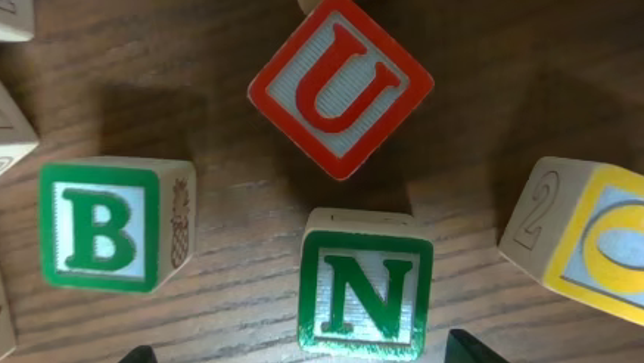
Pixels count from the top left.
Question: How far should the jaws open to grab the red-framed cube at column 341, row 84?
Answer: 3.0 cm

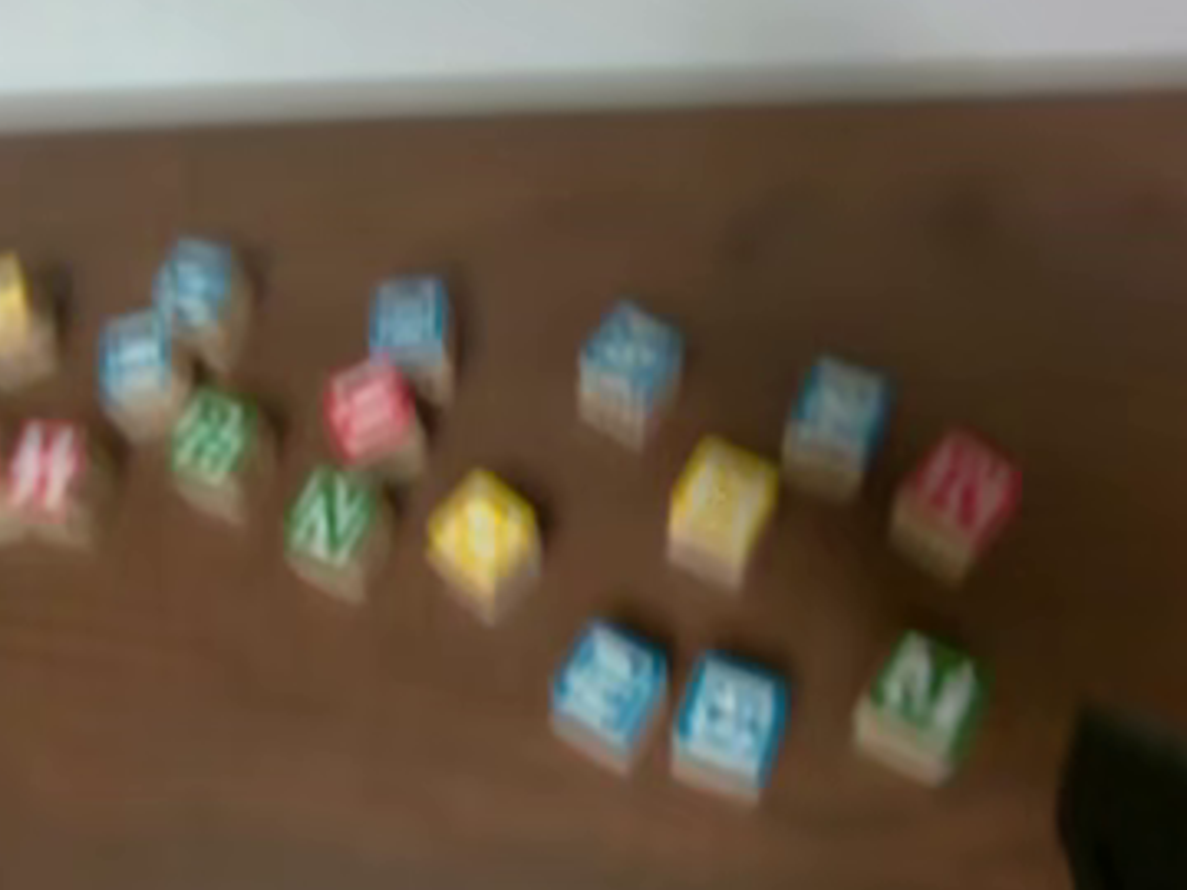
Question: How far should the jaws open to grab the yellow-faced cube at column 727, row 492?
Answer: 3.3 cm

